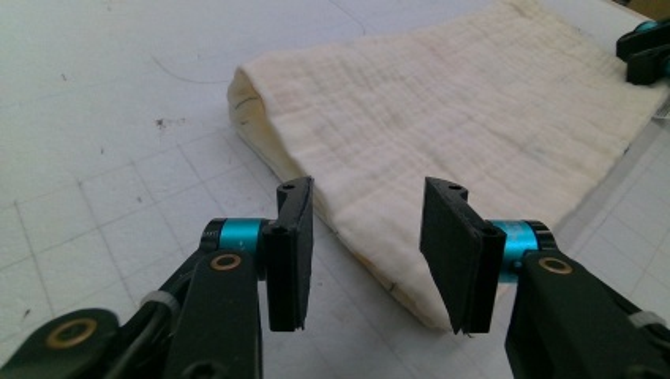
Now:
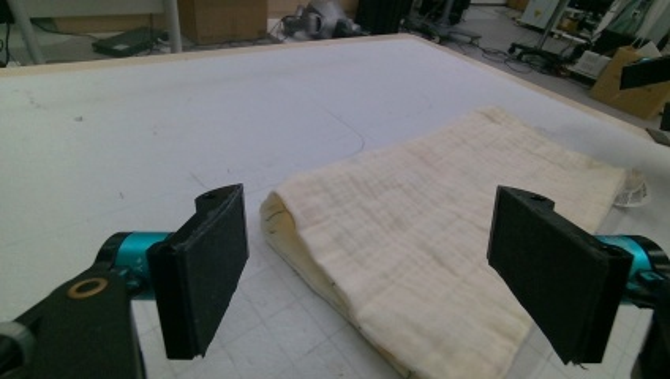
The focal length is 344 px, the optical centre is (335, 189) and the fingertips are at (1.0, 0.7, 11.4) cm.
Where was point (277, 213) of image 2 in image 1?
[248, 100]
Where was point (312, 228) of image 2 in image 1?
[287, 115]
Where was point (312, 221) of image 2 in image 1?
[287, 108]
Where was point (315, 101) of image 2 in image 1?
out of view
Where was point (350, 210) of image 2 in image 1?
[337, 100]
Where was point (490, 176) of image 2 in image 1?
[512, 76]
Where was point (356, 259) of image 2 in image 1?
[340, 156]
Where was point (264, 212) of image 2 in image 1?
[233, 98]
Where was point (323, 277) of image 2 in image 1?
[297, 173]
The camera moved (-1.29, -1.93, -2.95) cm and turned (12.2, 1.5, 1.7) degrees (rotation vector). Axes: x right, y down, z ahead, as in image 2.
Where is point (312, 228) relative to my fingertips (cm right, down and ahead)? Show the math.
Same point in image 1: (287, 115)
Lens distortion: small
With the camera's turn undone = (287, 115) rotated by (-12.2, -1.5, -1.7) degrees = (278, 191)
Parallax in y = 191 - 228 = -37 px
Pixels from centre = 191 - 189 = 2 px
Depth = (focal length · move down - pixels from centre · move ahead) / parallax = (344 · (-1.93) - 2 · (-2.95)) / (-37) = (-663.92 - (-5.9)) / (-37) = -658.02 / (-37) = 17.8 cm
Right of the camera = (x - centre x) · depth / focal length = (312 - 335) · 17.8 / 344 = -1.2 cm
Down from the camera = (y - centre y) · depth / focal length = (228 - 189) · 17.8 / 344 = 2.0 cm
Offset = (right, down, depth) - fingertips = (-1.2, 2.0, 17.8) - (1.0, 0.7, 11.4) = (-2.2, 1.3, 6.4) cm
Between the fingers? no
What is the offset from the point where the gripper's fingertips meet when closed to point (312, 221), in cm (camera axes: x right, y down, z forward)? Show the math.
Same point in image 1: (287, 108)
Lens distortion: small
With the camera's turn undone = (287, 108) rotated by (-12.2, -1.5, -1.7) degrees = (278, 184)
Parallax in y = 184 - 221 = -37 px
Pixels from centre = 184 - 189 = -5 px
Depth = (focal length · move down - pixels from centre · move ahead) / parallax = (344 · (-1.93) - (-5) · (-2.95)) / (-37) = (-663.92 - 14.75) / (-37) = -678.67 / (-37) = 18.3 cm
Right of the camera = (x - centre x) · depth / focal length = (312 - 335) · 18.3 / 344 = -1.2 cm
Down from the camera = (y - centre y) · depth / focal length = (221 - 189) · 18.3 / 344 = 1.7 cm
Offset = (right, down, depth) - fingertips = (-1.2, 1.7, 18.3) - (1.0, 0.7, 11.4) = (-2.2, 1.0, 6.9) cm
Between the fingers? no
